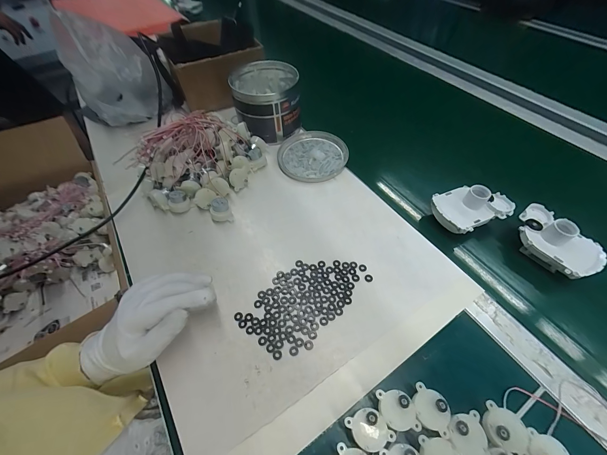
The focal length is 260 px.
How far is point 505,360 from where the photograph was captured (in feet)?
0.955

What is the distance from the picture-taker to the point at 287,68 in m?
0.498

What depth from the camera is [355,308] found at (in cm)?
32.9

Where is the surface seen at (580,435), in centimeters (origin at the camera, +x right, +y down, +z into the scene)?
(26.4, 19.8, 24.9)

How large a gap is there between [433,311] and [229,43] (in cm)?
79.6

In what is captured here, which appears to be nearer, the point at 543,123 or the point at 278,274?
the point at 278,274

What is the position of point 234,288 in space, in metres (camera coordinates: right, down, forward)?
(-0.092, 0.082, 0.349)

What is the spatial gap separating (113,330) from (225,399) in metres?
0.142

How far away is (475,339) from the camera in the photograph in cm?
30.5

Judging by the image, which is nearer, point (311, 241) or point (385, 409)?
point (385, 409)

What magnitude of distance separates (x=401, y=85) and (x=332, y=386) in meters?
0.806

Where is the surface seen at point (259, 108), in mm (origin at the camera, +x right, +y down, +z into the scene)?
(-77, -206, 452)

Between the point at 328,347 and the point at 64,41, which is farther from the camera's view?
the point at 64,41

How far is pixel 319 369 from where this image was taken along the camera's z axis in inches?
11.44

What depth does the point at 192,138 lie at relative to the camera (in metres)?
0.430

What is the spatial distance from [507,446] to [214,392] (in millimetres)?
282

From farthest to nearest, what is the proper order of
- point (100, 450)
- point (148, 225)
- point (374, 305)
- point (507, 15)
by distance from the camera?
point (507, 15)
point (148, 225)
point (374, 305)
point (100, 450)

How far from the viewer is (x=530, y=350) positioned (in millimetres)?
296

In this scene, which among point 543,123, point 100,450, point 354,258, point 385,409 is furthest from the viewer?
point 543,123

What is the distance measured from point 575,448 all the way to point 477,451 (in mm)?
98

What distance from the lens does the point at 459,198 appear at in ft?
1.294

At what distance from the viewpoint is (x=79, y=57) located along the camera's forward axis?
45.1 cm

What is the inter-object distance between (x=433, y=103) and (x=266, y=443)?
35.48 inches
